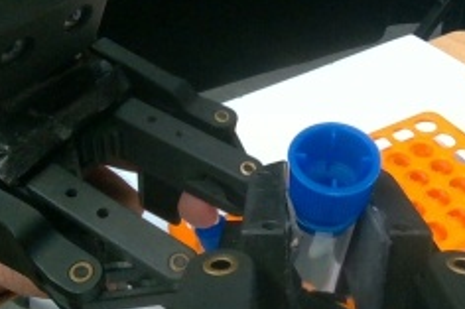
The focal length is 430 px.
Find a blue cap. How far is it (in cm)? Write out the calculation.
Pixel: (332, 152)
Edges: (333, 123), (333, 233)
Span in the image = 233 - 123 = 110 px
Real span: about 2.2 cm
Distance = focal length * real span / span in the image = 430 * 2.2 / 110 = 8.6 cm
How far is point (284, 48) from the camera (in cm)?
122.5
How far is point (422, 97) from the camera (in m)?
0.46
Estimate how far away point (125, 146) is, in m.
0.15
